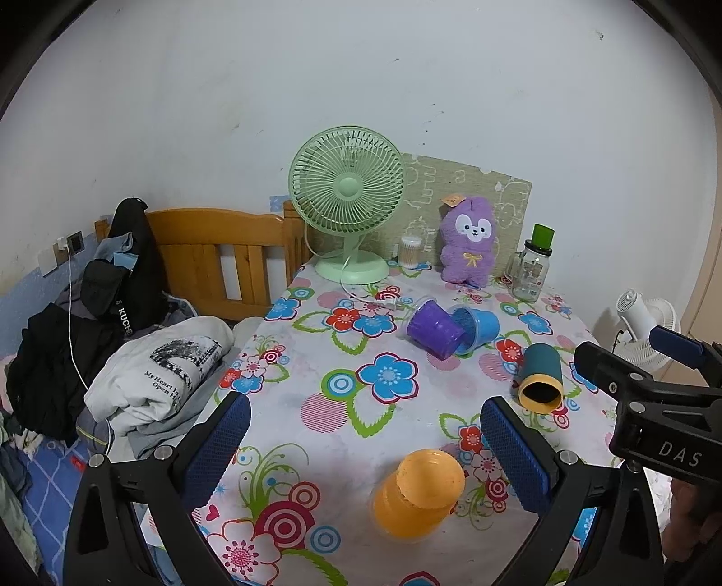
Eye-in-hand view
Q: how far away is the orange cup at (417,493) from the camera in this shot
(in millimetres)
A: 162 mm
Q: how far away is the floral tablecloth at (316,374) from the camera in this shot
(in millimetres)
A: 362 mm
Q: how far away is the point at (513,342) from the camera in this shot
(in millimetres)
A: 443 mm
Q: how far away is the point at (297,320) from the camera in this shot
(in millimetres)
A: 463 mm
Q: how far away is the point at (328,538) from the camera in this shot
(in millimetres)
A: 184 mm
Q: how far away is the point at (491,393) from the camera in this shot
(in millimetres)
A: 348 mm
